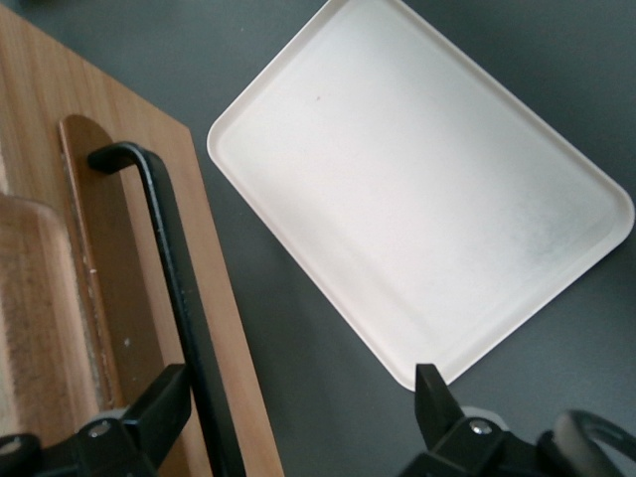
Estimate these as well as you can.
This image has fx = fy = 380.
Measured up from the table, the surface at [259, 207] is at 0 cm.
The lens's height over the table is 40 cm.
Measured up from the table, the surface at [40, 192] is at 29 cm.
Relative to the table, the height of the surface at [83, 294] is 28 cm.
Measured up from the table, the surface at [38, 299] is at 29 cm.
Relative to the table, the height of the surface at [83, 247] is 27 cm.
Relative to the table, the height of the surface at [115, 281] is 26 cm.
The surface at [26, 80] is 28 cm above the table.
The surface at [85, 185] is 26 cm above the table.
